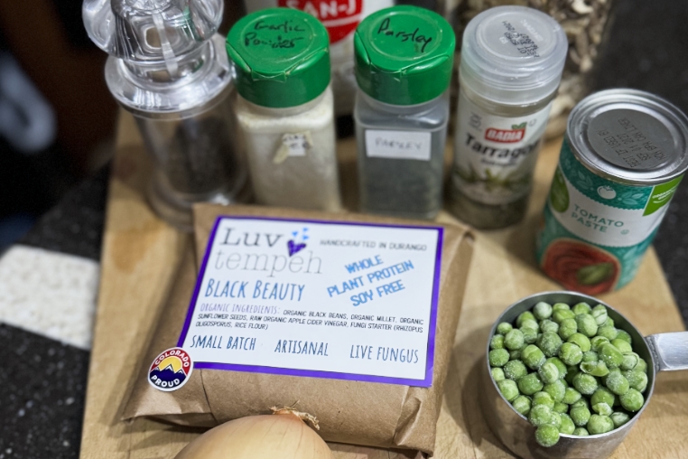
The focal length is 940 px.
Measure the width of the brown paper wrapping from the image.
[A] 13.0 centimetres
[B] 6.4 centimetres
A
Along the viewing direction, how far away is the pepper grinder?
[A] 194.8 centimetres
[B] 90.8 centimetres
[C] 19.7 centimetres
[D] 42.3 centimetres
D
